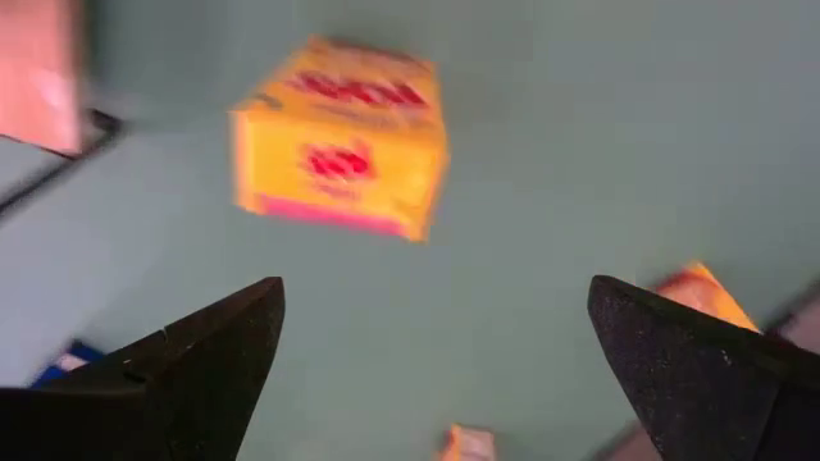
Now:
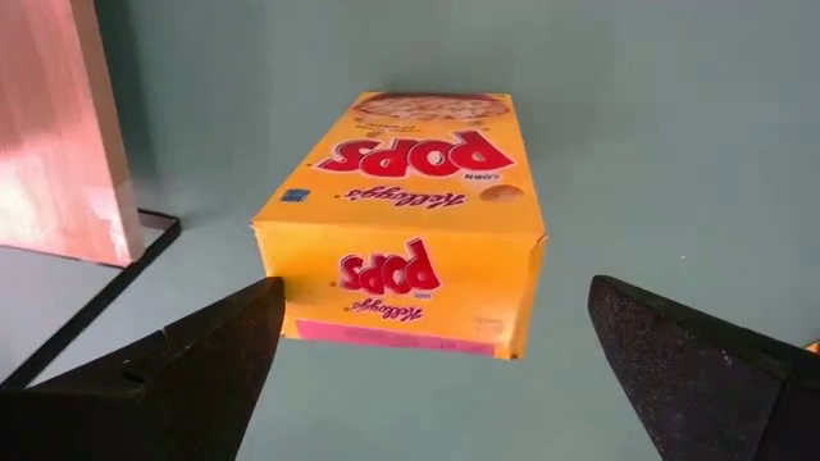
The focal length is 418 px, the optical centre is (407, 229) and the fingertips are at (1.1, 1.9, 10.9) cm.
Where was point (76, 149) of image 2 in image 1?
[28, 28]
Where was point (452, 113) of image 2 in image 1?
[388, 67]
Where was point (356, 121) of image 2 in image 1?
[312, 58]
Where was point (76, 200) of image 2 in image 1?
[23, 81]
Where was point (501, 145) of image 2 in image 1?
[423, 95]
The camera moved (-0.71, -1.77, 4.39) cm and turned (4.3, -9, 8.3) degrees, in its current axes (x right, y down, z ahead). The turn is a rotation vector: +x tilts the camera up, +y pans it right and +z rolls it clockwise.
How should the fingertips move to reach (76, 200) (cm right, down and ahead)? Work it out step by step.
Same point in image 1: (23, 81)
Lens distortion: small
With the camera's turn undone = (23, 81) rotated by (-4.3, 9, -8.3) degrees = (122, 175)
Disparity in x = 122 - 76 = 46 px
Pixels from centre = 122 - 407 = -285 px
Depth = (focal length * move right - pixels from centre * move ahead) / disparity = (418 * (-0.71) - (-285) * 4.39) / 46 = (-296.78 - (-1251.15)) / 46 = 954.37 / 46 = 20.7 cm
Right of the camera: about -16.7 cm
Down from the camera: about -1.4 cm
From the fingertips = (right, down, depth) - fingertips = (-16.7, -1.4, 20.7) - (1.1, 1.9, 10.9) = (-17.8, -3.3, 9.8) cm
Between the fingers? no
